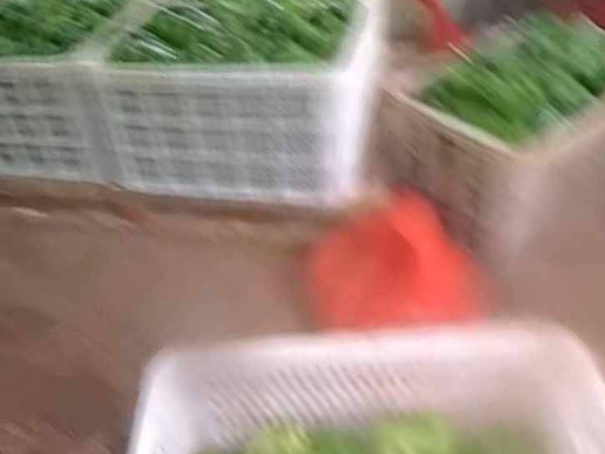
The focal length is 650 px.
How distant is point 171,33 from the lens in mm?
1312

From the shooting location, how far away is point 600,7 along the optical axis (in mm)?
1959

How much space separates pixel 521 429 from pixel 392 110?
0.706m

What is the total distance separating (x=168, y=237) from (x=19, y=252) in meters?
0.328

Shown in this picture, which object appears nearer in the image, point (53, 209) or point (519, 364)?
point (519, 364)

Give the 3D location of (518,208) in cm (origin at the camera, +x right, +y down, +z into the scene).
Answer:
(39.3, -3.6, 120.2)

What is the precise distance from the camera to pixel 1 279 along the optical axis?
139.6cm

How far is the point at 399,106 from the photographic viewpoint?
1288mm

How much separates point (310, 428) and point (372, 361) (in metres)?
0.131

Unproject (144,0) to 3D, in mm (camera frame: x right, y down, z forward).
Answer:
(-344, -494, 1377)

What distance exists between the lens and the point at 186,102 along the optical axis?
1174mm

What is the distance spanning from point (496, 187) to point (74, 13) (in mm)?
973

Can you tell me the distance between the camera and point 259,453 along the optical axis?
0.859 m

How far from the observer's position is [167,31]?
4.367 feet

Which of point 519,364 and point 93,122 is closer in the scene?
point 519,364

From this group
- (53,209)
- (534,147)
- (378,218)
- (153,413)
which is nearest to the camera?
(153,413)

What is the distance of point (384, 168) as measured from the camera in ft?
4.313

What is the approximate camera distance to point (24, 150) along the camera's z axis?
4.499 ft

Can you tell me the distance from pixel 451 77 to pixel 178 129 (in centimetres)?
53.2

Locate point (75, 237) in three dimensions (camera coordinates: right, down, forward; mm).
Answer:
(-503, 23, 1415)

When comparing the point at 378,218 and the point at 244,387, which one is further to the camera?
the point at 378,218

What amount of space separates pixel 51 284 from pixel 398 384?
89.2 cm

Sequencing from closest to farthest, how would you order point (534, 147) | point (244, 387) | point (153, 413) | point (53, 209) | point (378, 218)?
1. point (153, 413)
2. point (244, 387)
3. point (534, 147)
4. point (378, 218)
5. point (53, 209)
